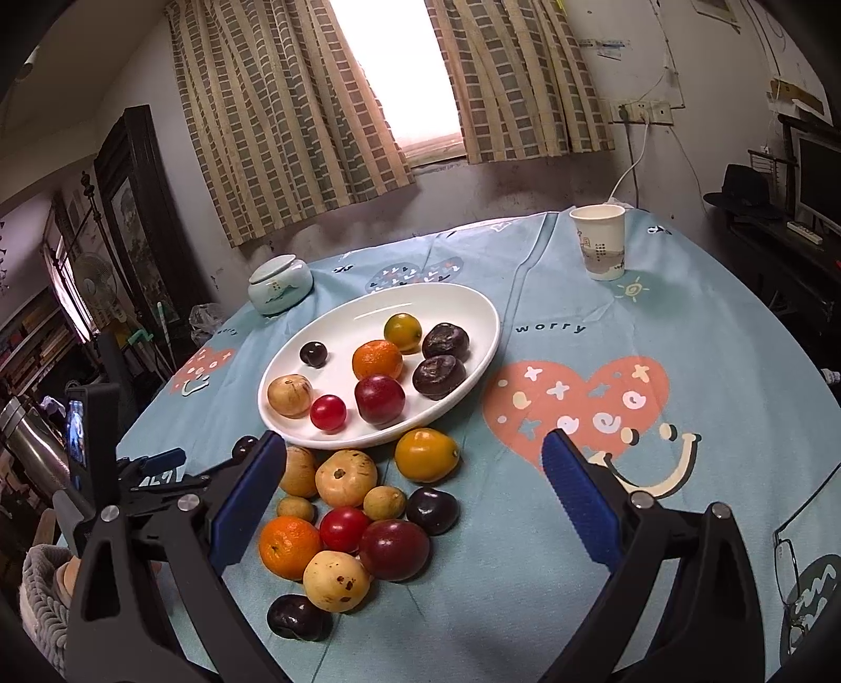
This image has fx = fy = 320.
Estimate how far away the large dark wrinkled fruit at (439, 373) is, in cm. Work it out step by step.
Physical size ≈ 4.2 cm
Edge pixels: (419, 392), (456, 358)
Size in pixels = √((456 − 419)² + (392 − 358)²) = 50 px
Distance from the camera = focal length × physical size ÷ size in pixels = 320 × 4.2 ÷ 50 = 26.9 cm
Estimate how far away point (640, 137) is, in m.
0.725
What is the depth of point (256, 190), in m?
1.078
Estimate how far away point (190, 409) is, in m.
0.385
